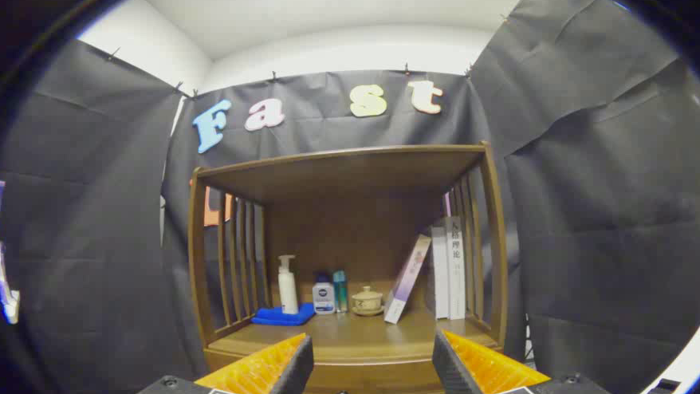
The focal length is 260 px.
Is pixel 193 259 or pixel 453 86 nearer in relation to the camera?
pixel 193 259

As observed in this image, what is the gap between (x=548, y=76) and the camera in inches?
25.40

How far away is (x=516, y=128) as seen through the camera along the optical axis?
0.942m

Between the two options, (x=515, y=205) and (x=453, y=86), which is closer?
(x=515, y=205)

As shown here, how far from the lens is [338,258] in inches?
28.12

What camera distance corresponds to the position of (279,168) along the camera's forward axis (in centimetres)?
47.9

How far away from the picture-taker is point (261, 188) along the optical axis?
23.23 inches

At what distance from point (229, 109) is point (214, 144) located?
0.293 metres

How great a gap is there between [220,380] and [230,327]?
495 mm

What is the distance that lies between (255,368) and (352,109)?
1.411 metres

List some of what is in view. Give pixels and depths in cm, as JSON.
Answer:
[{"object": "closed drawer", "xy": [364, 387], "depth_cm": 30.0}]

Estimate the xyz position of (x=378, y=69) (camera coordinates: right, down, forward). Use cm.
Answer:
(16.1, -97.9, 149.3)

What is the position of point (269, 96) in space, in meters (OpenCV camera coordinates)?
(-0.500, -0.720, 1.412)

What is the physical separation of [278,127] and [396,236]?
0.986m

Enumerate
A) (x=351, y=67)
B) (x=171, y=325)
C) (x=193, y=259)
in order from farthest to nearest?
(x=351, y=67) → (x=171, y=325) → (x=193, y=259)

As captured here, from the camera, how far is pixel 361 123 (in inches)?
51.46

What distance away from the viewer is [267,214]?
77.0cm

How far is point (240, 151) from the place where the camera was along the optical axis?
4.180 feet
